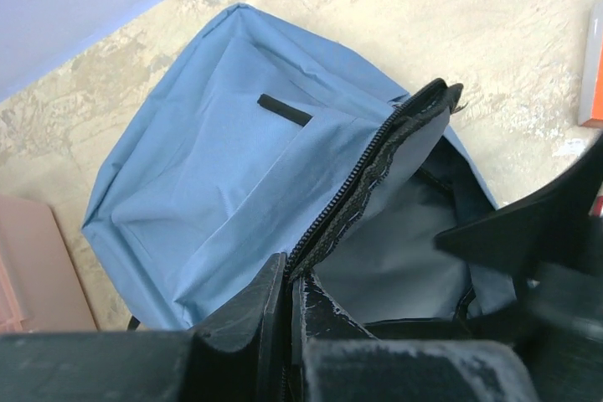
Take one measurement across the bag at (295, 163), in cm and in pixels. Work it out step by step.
True span: about 36.9 cm
Edges: (99, 170), (469, 158)
Span in the image = sqrt((469 - 99)^2 + (170 - 158)^2) = 370 px
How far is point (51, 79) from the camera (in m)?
0.501
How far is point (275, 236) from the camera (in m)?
0.306
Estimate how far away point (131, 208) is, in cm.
35.4
